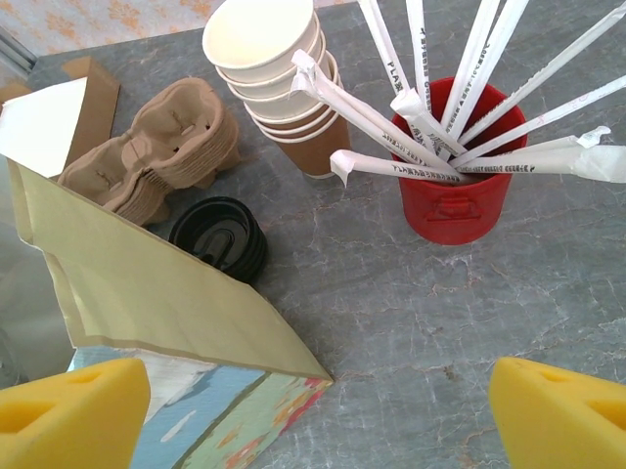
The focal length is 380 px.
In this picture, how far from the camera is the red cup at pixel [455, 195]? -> 26.6 cm
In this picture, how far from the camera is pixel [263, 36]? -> 27.7 cm
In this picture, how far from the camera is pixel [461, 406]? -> 30.7 cm
